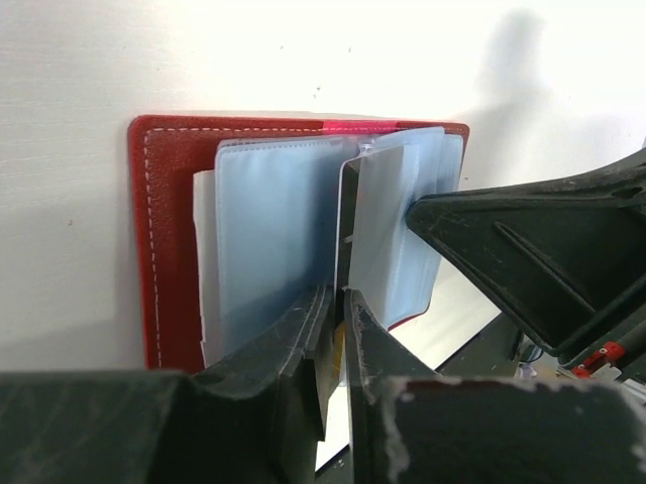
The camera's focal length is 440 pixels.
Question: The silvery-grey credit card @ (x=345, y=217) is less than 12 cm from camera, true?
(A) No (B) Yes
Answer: (A) No

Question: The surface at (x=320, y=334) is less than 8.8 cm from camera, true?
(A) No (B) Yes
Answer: (A) No

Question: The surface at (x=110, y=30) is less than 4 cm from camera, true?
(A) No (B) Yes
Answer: (A) No

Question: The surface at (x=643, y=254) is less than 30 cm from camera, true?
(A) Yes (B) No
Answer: (A) Yes

